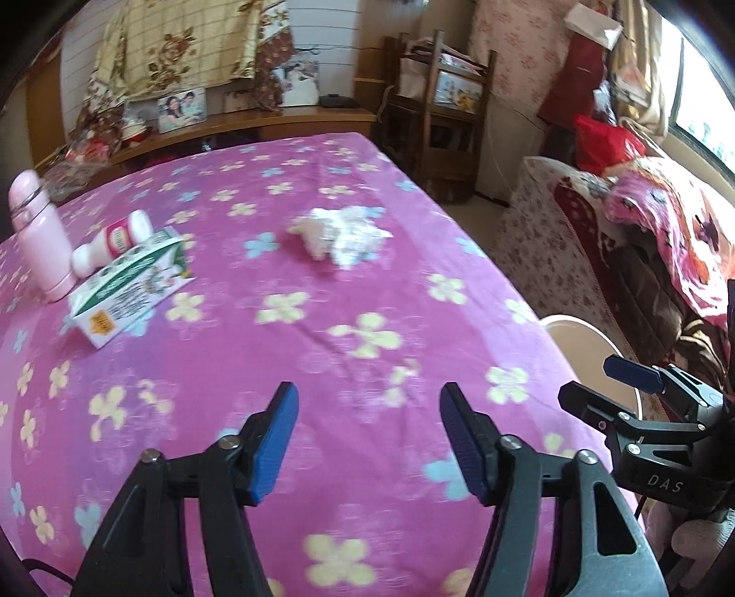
1. How far into the scene is the green-and-white carton at (131,286), counting from the camera in inches? No need to be exact.
6
2. As seen in the photo, which lies farther from the camera: the wooden shelf at (437,115) or pixel (526,335)?
wooden shelf at (437,115)
3. Tell me if the crumpled white tissue at (342,234) is nearer to the camera than 20in. (yes/no)
yes
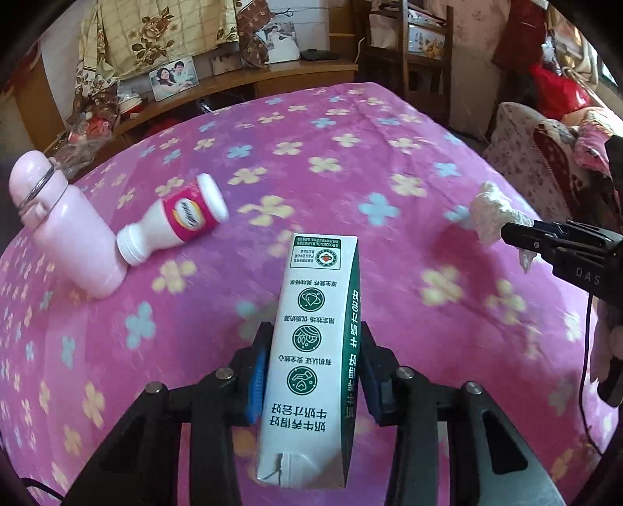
4. How far into the scene is the milk carton at (315,350), counting from the camera in inches? No need to be exact.
3
5. As seen in the photo, which lies farther from the camera: pixel (453,354) or the pink bedspread at (350,155)?
pink bedspread at (350,155)
6. Tell me if pixel (144,254) is nearer to the camera than 20in. (yes/no)
yes
